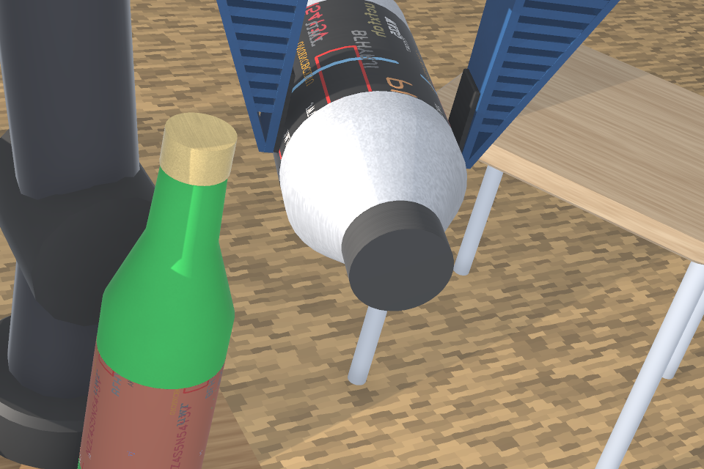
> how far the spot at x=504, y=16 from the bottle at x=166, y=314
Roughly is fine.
approx 0.2 m
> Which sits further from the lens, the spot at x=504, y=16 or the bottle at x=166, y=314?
It would be the bottle at x=166, y=314.
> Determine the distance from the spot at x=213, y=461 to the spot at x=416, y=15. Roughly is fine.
I'd say 2.4 m.
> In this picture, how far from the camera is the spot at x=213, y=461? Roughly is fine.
It's 0.7 m away.
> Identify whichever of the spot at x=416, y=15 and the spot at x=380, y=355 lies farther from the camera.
The more distant is the spot at x=416, y=15.
